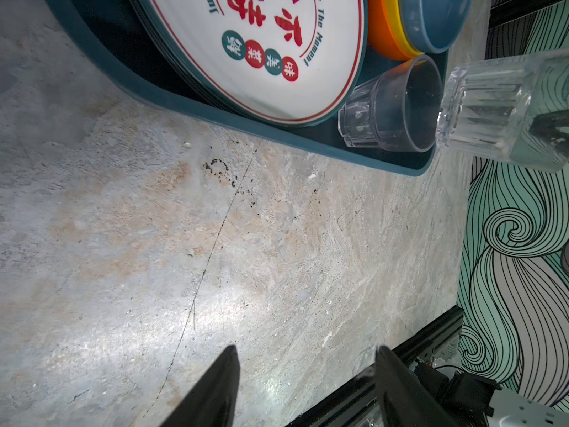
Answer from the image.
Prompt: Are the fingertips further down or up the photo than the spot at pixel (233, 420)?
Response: Up.

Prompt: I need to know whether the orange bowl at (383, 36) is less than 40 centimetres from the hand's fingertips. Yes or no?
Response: Yes.

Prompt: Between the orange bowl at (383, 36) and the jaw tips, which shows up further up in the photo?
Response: The orange bowl at (383, 36).

